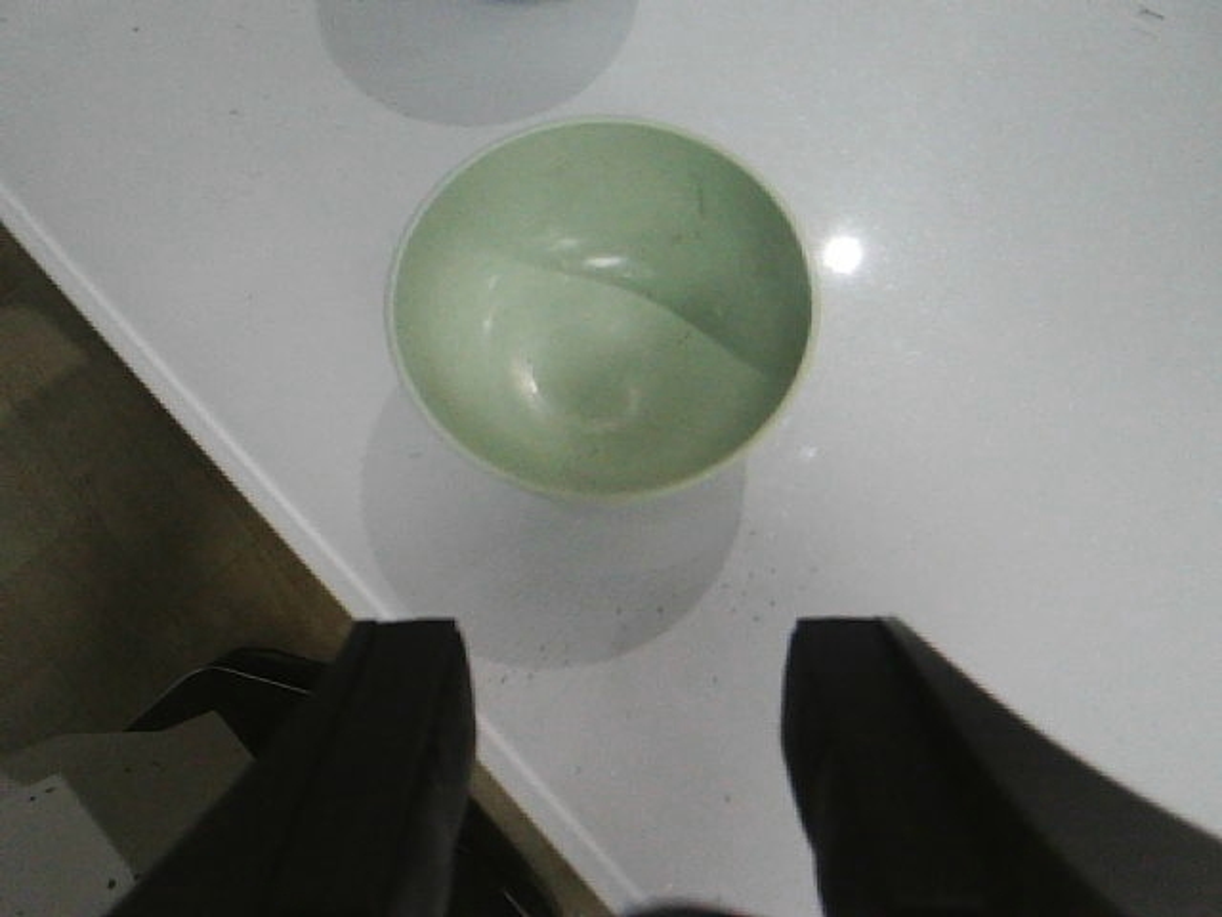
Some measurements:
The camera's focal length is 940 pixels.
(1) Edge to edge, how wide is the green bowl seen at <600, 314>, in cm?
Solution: Best guess: 12.4 cm.
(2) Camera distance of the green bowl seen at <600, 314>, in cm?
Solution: 33.4 cm from the camera.
